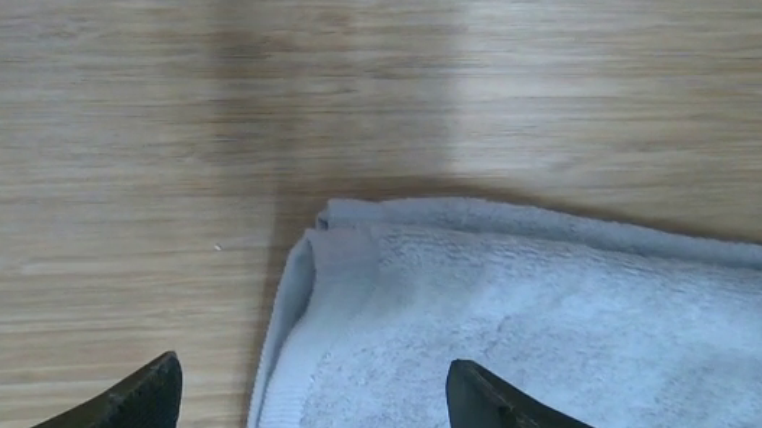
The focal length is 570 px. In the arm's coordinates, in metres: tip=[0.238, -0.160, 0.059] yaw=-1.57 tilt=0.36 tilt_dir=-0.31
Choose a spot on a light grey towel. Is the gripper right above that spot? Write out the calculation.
Light grey towel: pixel (652, 334)
Spot straight below the gripper: (308, 309)
Gap right in the picture ≈ 0.119 m
Gap up in the picture ≈ -0.019 m
Picture right, in the arm's axes = (cos(yaw), sin(yaw)) = (cos(-1.57), sin(-1.57)) = (0.001, -1.000)
Picture up, in the arm's axes = (-sin(yaw), cos(yaw)) = (1.000, 0.001)
Move = gap right * picture right + gap up * picture up = 0.119 * (0.001, -1.000) + (-0.019) * (1.000, 0.001) = (-0.019, -0.119) m
New position = tip + move = (0.238, -0.160) + (-0.019, -0.119) = (0.219, -0.279) m
Distance to move = sqrt((-0.019)^2 + (-0.119)^2) = 0.121 m
Lined up (within 0.02 m)? 0.121 >= 0.02, so no
